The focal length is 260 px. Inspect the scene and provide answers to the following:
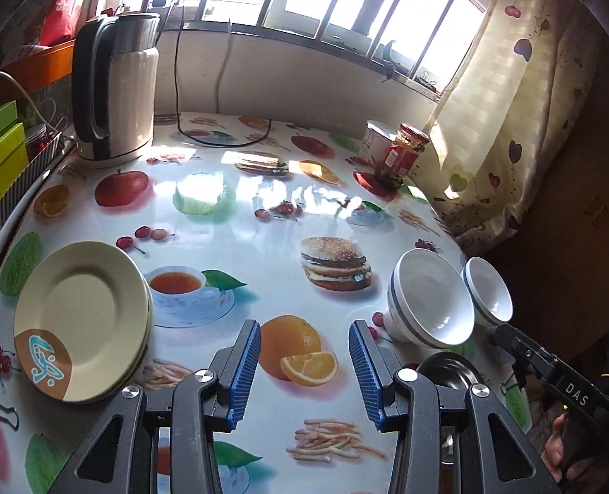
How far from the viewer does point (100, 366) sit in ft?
0.412

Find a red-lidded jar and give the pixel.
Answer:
(404, 154)

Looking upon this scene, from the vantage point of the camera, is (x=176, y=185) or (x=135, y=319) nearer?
(x=135, y=319)

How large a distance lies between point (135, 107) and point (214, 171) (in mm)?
167

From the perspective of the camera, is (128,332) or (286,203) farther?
(286,203)

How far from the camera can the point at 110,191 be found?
0.863ft

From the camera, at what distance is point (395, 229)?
401 mm

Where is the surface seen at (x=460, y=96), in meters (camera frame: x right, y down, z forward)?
(0.397, -0.393, 0.476)

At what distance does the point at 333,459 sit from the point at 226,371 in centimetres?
16.4

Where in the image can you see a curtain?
[511, 129]

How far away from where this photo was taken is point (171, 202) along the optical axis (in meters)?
0.287

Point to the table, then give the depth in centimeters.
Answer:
(263,233), 30.1 centimeters

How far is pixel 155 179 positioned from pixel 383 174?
0.411 meters

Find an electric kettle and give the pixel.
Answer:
(114,88)

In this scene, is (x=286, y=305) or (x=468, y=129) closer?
(x=286, y=305)

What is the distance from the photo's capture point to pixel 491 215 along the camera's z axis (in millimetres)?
600

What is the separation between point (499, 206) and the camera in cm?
58.7

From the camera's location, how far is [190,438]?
0.046 metres

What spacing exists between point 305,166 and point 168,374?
1.272ft

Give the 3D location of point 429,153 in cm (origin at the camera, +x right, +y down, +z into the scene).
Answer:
(33.4, -25.5, 59.2)

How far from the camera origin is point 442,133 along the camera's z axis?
54.9 centimetres
